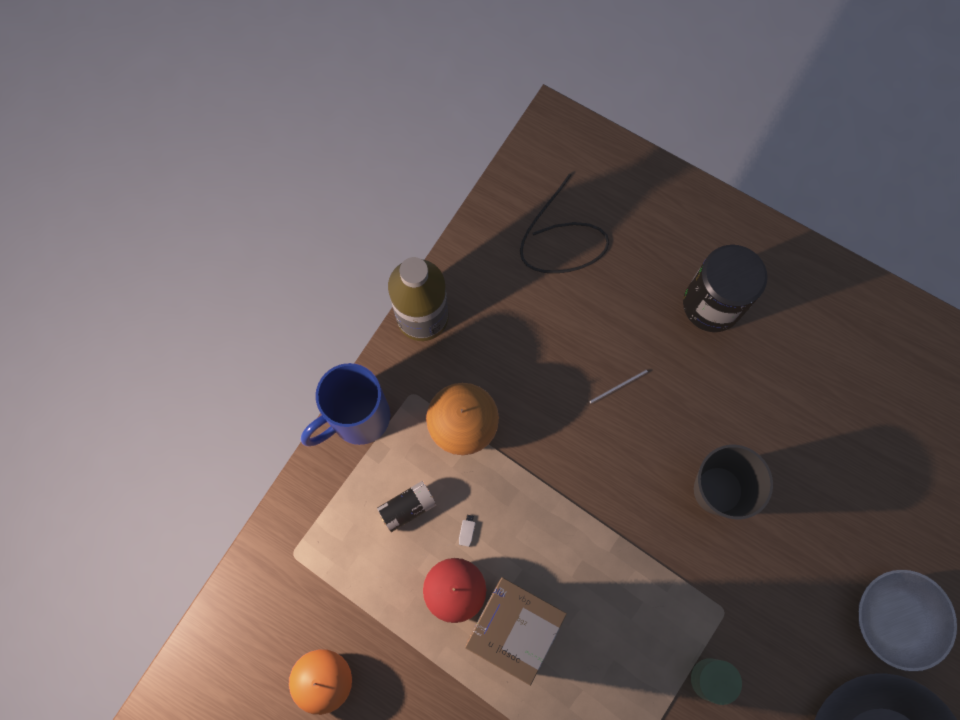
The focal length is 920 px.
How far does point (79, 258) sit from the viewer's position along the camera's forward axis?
1812mm

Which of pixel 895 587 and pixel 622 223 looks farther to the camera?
pixel 622 223

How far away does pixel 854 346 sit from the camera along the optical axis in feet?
3.728

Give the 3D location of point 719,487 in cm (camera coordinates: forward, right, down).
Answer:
(108.7, 28.2, 15.0)

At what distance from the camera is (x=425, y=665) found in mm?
1038

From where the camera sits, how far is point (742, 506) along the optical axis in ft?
3.476

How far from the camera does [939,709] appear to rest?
1013 mm

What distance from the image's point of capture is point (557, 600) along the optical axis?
1.055 m

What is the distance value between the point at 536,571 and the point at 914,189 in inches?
49.97

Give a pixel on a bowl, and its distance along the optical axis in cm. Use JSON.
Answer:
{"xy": [907, 620], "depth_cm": 104.7}

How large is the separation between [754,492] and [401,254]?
0.964 m

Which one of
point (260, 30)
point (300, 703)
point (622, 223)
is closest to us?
point (300, 703)

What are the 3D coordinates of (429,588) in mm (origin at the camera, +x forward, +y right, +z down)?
(1005, -55, 248)

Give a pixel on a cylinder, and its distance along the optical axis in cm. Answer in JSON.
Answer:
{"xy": [716, 681], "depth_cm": 99.3}

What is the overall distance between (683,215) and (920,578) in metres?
0.511

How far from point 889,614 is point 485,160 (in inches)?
45.82

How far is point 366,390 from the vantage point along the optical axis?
3.658 ft

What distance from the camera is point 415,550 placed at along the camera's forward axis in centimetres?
106.9

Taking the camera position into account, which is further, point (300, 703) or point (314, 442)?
point (314, 442)
